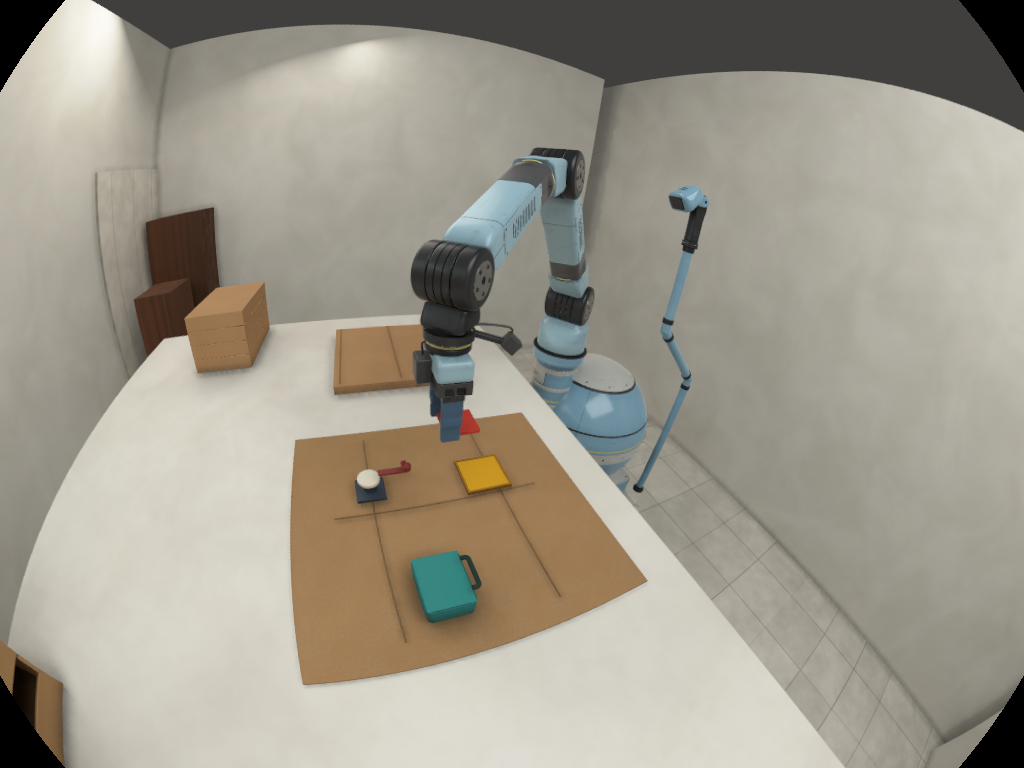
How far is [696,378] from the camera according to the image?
204.9 cm

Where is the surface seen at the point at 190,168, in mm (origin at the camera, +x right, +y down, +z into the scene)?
(-2088, -1399, 1312)

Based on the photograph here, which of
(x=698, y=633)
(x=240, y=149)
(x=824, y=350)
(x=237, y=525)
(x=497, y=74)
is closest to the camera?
(x=698, y=633)

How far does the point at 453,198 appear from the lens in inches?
88.72

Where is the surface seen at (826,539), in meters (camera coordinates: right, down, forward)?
(1.643, 0.812, 1.209)

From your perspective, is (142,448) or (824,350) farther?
(824,350)

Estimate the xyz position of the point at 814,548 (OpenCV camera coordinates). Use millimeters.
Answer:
(1623, 882, 1267)

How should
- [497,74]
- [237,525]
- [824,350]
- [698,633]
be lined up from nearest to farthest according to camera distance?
[698,633], [237,525], [824,350], [497,74]

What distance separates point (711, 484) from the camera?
1903 mm

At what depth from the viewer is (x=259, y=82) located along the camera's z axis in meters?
1.24

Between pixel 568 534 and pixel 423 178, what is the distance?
234.2 centimetres

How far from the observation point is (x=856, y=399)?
110.6 cm

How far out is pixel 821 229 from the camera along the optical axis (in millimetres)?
1149

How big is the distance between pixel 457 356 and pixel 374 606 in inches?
16.06

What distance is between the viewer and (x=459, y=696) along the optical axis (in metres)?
0.35

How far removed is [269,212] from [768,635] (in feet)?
11.90

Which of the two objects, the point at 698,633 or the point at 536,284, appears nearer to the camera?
the point at 698,633

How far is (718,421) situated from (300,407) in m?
2.13

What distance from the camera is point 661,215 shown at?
2.11 meters

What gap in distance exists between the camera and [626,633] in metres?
0.46

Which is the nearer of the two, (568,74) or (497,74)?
(497,74)

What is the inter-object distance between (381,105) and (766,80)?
2.36 meters

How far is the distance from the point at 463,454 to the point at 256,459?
1.617 feet
